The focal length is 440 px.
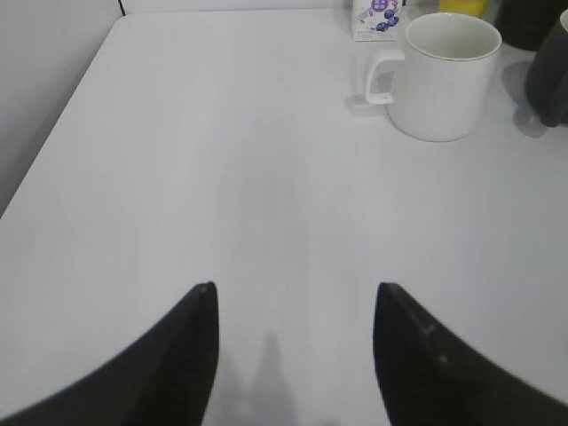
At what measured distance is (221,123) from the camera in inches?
17.68

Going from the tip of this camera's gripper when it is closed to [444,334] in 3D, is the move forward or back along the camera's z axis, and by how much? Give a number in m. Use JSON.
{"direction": "back", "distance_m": 0.031}

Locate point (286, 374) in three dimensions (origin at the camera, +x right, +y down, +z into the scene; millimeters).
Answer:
(1, 112, 277)

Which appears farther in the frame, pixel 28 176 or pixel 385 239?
pixel 28 176

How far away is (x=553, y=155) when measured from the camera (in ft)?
1.310

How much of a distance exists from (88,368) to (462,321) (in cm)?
24.9

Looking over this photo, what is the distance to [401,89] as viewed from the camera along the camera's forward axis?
15.41 inches

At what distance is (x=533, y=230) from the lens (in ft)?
1.128

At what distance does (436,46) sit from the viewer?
1.336 feet

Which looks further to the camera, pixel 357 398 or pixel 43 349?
pixel 43 349

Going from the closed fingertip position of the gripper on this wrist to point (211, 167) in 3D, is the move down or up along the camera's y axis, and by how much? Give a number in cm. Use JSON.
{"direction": "up", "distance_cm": 6.0}

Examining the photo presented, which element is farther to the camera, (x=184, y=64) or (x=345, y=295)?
(x=184, y=64)

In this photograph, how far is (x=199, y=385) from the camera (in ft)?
0.331

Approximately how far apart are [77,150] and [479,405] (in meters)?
0.438

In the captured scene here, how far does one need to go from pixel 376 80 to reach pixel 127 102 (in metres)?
0.277

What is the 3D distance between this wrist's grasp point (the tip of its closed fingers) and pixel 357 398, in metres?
0.177

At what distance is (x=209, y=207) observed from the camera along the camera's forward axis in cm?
37.4

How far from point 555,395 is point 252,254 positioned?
0.706ft

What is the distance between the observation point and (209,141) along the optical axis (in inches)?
17.00

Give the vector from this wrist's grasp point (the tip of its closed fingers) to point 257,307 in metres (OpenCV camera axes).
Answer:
(-0.021, 0.046, 0.189)

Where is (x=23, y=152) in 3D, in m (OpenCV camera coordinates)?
(-0.274, -0.048, 0.463)

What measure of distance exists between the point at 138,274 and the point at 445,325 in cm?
22.4

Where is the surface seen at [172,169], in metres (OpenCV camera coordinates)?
(-0.103, -0.026, 0.406)

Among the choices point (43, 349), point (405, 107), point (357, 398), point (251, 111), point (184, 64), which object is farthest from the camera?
point (184, 64)

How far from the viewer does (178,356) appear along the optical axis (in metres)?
0.086

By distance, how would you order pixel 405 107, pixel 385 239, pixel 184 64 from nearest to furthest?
pixel 385 239
pixel 405 107
pixel 184 64

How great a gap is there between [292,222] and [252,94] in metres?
0.186
